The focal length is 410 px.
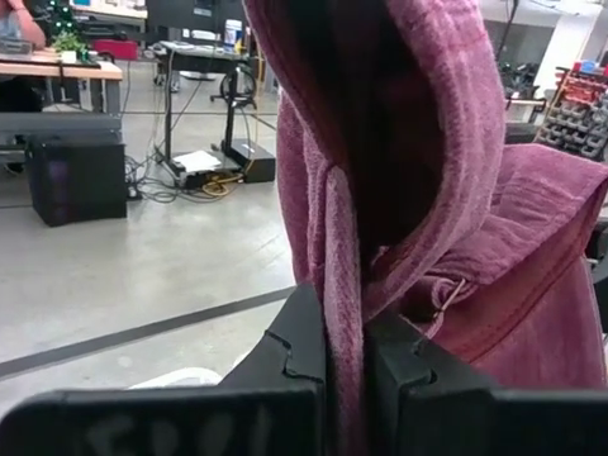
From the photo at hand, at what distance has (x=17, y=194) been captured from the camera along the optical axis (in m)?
2.581

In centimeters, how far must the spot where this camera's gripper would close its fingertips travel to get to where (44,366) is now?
178.4

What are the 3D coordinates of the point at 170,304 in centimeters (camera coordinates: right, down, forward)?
(-63.1, 36.1, 192.2)

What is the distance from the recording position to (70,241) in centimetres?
223.9

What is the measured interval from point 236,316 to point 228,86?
191.5cm

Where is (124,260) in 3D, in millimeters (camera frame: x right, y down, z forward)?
(-954, 172, 2165)

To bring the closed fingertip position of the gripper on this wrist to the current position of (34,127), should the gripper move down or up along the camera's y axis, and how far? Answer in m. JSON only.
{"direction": "up", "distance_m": 0.586}

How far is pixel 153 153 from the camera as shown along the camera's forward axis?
3275mm

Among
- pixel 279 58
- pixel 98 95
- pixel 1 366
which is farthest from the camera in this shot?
pixel 98 95

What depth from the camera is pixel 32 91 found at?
2.335 m

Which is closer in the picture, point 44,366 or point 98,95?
point 44,366

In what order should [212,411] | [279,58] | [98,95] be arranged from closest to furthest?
[212,411] < [279,58] < [98,95]

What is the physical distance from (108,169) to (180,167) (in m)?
0.722

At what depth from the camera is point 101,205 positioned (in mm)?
2435

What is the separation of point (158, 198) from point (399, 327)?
2953mm

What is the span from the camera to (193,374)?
1.231 feet

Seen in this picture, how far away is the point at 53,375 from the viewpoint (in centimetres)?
148.5

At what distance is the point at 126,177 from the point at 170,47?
0.959m

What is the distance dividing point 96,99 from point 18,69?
57.9 cm

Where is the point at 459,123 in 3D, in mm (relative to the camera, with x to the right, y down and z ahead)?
(30, -20, 80)

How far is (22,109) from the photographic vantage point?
2337mm

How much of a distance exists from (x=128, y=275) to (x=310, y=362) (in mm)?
2200

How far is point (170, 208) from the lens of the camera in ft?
8.975

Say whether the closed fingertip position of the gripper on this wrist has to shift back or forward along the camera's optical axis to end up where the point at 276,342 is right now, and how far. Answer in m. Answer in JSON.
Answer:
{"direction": "back", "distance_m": 0.037}

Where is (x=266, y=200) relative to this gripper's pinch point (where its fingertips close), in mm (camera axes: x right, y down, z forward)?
(-290, -222, 2957)
